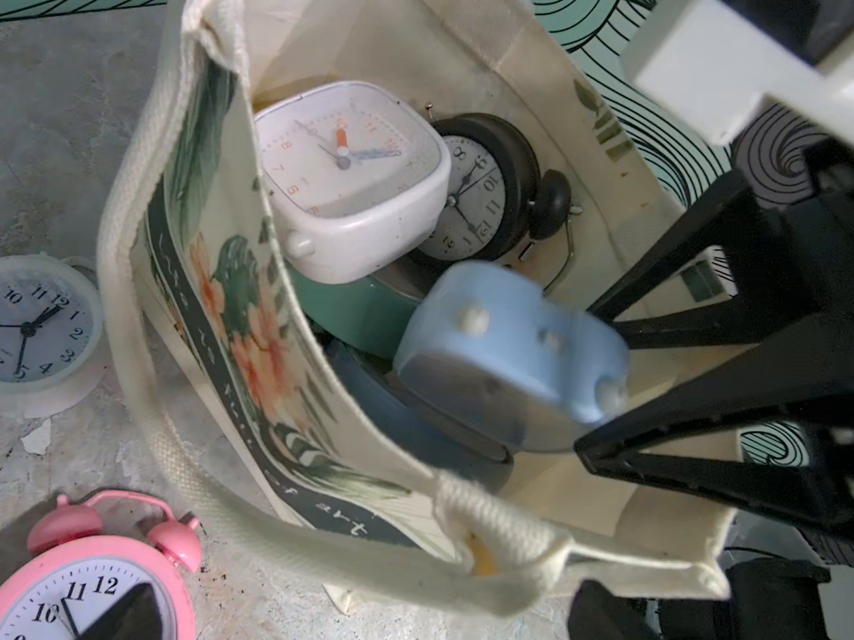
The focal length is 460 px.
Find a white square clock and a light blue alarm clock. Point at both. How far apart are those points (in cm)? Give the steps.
White square clock: at (349, 180), depth ≈ 22.2 cm
Light blue alarm clock: at (514, 355), depth ≈ 18.4 cm
Offset across the image ≈ 10.3 cm
Depth offset = 22.2 − 18.4 = 3.8 cm
Straight-line distance = √(offset across the image² + depth offset²) = √(10.3² + 3.8²) = 11.0 cm
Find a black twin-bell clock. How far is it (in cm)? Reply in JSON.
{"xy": [484, 194], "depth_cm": 26.5}
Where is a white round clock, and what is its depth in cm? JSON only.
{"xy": [18, 335], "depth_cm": 27.2}
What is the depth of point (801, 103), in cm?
9.8
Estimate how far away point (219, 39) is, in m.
0.127
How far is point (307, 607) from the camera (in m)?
0.316
